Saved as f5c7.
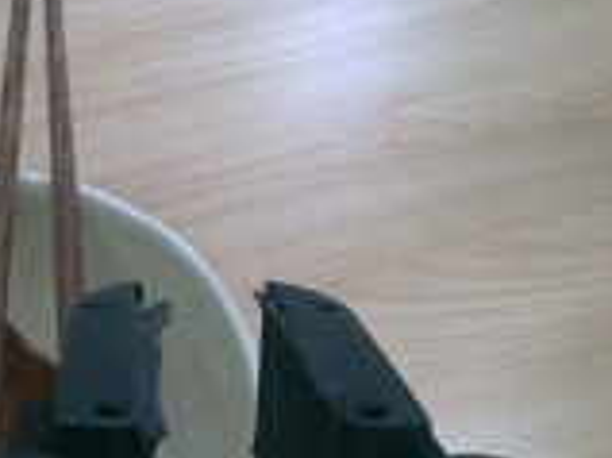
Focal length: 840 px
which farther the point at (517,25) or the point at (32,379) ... the point at (517,25)
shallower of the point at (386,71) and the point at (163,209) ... the point at (163,209)
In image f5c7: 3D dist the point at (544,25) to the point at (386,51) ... 71 millimetres
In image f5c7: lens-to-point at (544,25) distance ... 378 millimetres
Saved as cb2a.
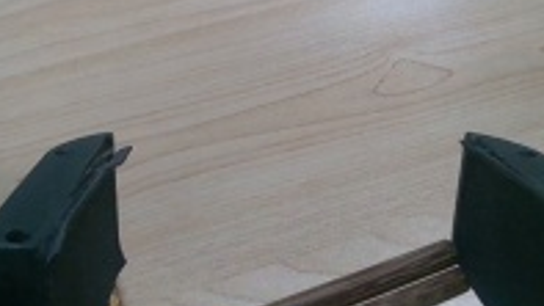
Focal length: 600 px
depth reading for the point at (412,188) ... 197 millimetres
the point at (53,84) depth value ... 216 millimetres
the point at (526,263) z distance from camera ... 85 millimetres
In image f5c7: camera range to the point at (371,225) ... 287 millimetres
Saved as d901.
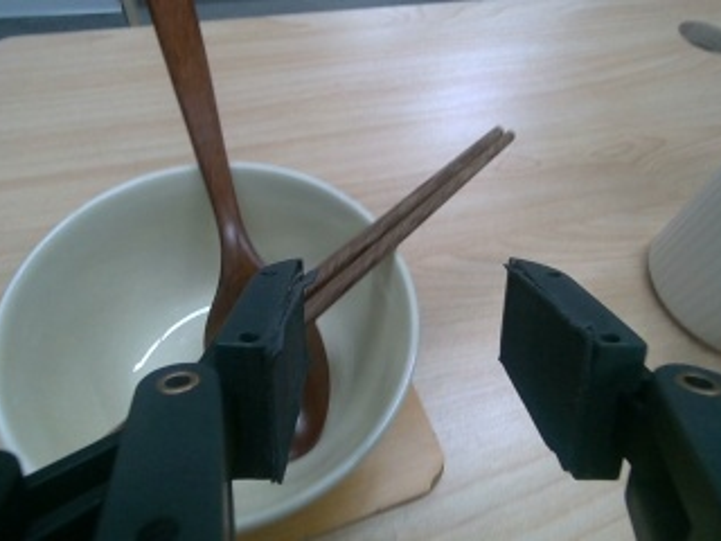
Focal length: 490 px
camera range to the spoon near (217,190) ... 168 millimetres
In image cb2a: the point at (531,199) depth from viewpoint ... 84 millimetres
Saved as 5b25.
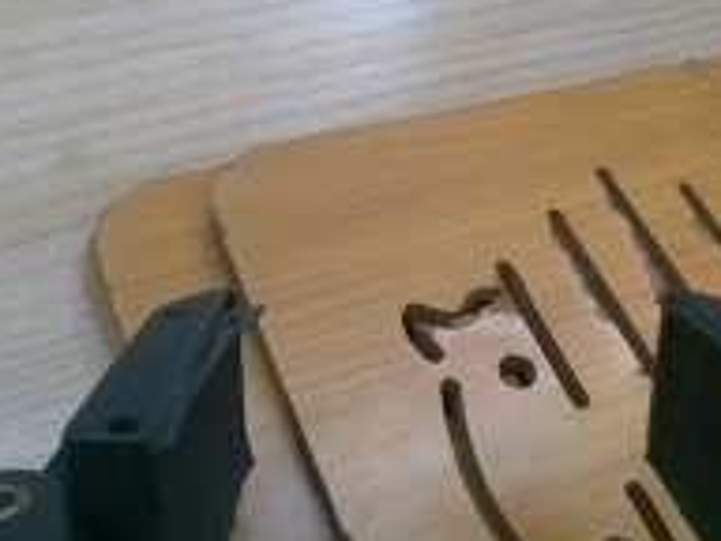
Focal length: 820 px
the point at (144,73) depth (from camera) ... 168 millimetres
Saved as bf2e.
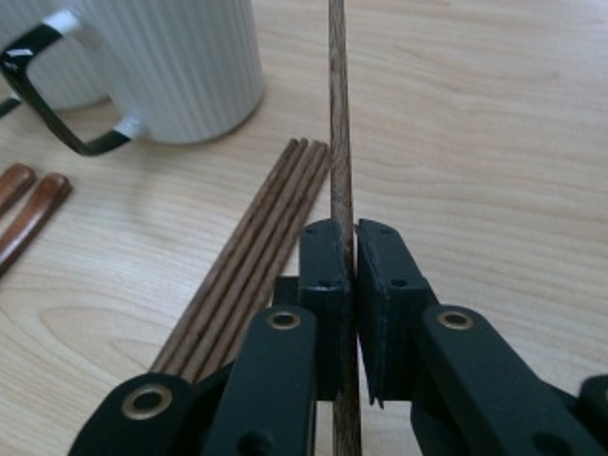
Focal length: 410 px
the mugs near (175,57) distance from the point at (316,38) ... 125 millimetres
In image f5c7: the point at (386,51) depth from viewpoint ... 350 millimetres
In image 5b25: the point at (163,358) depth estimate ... 82 millimetres
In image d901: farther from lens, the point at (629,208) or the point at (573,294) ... the point at (629,208)
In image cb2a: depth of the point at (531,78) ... 224 millimetres
